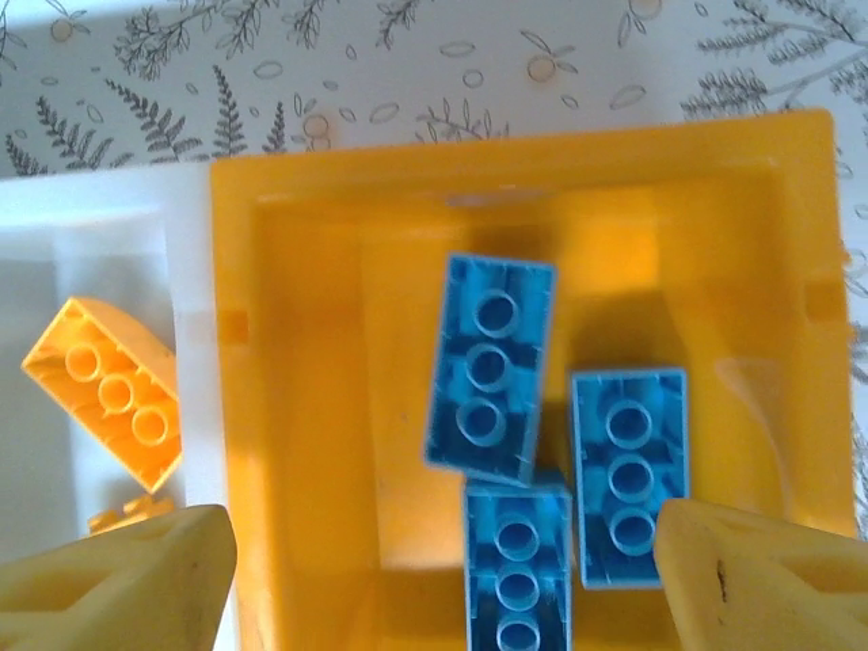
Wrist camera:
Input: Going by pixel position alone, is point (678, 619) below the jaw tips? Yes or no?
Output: yes
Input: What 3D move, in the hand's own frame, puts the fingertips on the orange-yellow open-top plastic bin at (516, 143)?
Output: right: 1.4 cm, then up: 6.1 cm, then forward: 3.6 cm
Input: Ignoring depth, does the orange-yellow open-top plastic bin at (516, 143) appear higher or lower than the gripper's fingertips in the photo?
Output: higher
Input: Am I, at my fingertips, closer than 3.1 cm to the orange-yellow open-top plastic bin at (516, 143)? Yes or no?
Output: no
